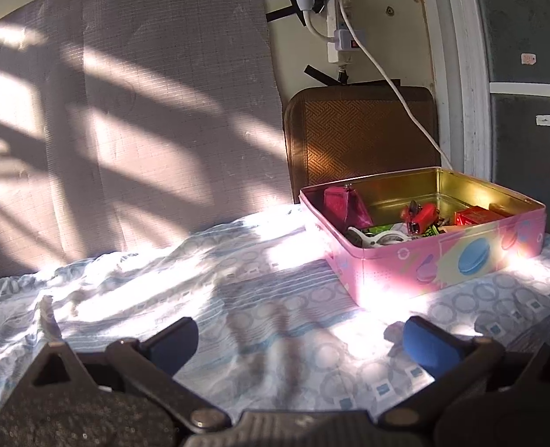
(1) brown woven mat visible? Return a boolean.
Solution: true
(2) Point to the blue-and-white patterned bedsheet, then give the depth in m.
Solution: (x=165, y=284), 0.470 m
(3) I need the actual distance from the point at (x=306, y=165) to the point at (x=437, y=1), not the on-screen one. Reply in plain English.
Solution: The direct distance between the point at (x=306, y=165) and the point at (x=437, y=1) works out to 0.516 m.
